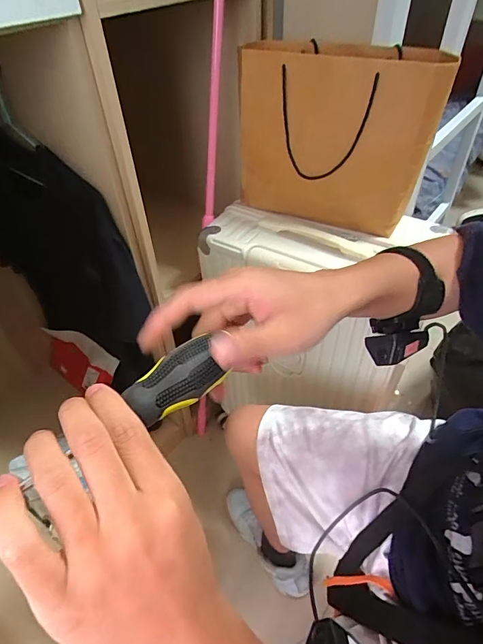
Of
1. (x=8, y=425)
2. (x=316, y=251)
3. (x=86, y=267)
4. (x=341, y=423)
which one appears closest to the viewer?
(x=341, y=423)

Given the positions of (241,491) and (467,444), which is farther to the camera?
(241,491)

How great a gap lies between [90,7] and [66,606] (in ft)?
1.97

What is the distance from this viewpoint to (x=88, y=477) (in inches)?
6.90

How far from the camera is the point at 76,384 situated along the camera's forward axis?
1.24 meters

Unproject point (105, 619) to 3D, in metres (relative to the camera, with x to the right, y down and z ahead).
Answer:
(-0.058, 0.125, 0.168)

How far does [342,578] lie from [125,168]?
0.70m

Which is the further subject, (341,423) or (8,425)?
(8,425)

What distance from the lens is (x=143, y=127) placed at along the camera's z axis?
2.707ft

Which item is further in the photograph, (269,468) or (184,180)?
(184,180)

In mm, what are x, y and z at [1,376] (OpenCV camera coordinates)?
(-717, 164, 1187)

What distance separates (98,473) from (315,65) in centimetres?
65.0

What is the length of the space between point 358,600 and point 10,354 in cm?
111.9

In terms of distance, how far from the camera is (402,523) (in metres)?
0.46

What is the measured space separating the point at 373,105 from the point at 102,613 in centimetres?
66.6

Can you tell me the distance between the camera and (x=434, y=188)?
135.8 cm

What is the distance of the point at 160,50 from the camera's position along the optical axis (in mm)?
646

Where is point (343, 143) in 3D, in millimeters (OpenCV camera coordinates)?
(170, -295, 658)

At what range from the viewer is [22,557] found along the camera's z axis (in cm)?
15.5

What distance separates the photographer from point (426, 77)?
554mm

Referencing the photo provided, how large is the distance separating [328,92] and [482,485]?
0.58 meters

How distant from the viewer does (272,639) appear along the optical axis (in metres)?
0.87

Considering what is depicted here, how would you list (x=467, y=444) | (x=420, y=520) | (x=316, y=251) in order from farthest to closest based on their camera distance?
(x=316, y=251) > (x=467, y=444) > (x=420, y=520)
